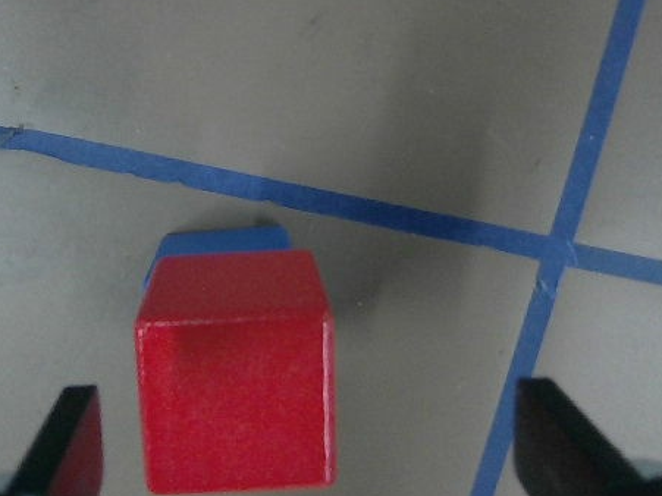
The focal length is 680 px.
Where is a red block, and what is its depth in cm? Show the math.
Position in the image: (235, 327)
Edges: (138, 377), (333, 366)
Apparent span = sqrt((333 - 138)^2 + (377 - 366)^2) = 195 px
True span: about 4.8 cm
Depth = focal length * true span / apparent span = 680 * 4.8 / 195 = 16.7 cm
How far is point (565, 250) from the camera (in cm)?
26.6
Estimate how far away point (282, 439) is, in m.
0.170
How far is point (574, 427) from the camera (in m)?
0.121
